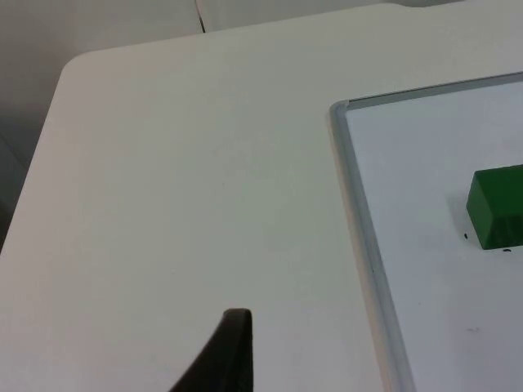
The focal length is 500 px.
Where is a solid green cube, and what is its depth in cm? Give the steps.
Pixel: (494, 203)
Endpoints: (494, 169), (494, 248)
Size in the image = 248 - 169 = 79 px
True size ≈ 6.7 cm
Depth = focal length · true size / size in the image = 500 · 6.7 / 79 = 42.4 cm
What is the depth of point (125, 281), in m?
0.47
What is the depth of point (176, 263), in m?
0.47
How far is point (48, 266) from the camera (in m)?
0.49
